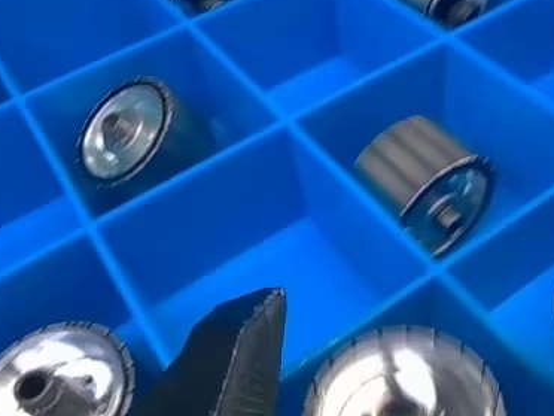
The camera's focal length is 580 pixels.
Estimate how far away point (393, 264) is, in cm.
13.1
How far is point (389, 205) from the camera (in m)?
0.137
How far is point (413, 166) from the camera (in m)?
0.136
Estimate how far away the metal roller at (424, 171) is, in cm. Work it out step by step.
Real span: about 3.2 cm
Edges: (384, 131), (474, 221)
Apparent span = sqrt((474 - 384)^2 + (221 - 131)^2) = 127 px
Depth = focal length * real span / apparent span = 580 * 3.2 / 127 = 14.6 cm
